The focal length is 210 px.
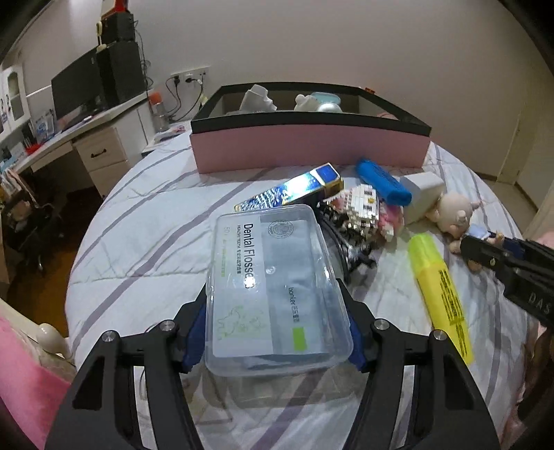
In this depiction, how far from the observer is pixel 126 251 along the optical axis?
0.451ft

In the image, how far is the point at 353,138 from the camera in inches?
7.65

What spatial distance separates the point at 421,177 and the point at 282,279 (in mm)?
143

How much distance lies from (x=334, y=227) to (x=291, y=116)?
0.114m

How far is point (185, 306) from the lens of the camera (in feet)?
0.275

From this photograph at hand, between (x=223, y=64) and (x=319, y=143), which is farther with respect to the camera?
(x=223, y=64)

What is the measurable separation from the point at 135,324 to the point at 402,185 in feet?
0.676

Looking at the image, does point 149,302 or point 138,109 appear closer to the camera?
point 149,302

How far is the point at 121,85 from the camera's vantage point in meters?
0.693

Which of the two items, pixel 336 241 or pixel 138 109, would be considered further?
pixel 138 109

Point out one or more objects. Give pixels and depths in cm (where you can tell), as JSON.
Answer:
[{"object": "white charger block", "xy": [422, 194], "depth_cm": 13.2}, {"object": "yellow highlighter", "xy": [440, 294], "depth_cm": 9.5}, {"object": "desk", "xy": [69, 138]}, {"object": "blue case", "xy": [384, 185], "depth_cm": 14.3}, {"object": "shiny blue-gold box", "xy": [294, 190], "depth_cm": 14.3}, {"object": "clear plastic dental flosser box", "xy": [270, 277]}]

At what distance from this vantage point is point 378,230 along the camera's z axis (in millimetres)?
146

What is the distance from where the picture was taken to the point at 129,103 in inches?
29.38

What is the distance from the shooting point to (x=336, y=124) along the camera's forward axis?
184mm

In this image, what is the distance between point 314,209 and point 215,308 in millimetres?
96

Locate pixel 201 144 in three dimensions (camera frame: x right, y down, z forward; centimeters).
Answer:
(-6.8, -8.1, 18.9)

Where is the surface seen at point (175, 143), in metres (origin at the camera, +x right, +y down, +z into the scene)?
(-0.140, -0.123, 0.272)

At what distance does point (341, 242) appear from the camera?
4.92 inches
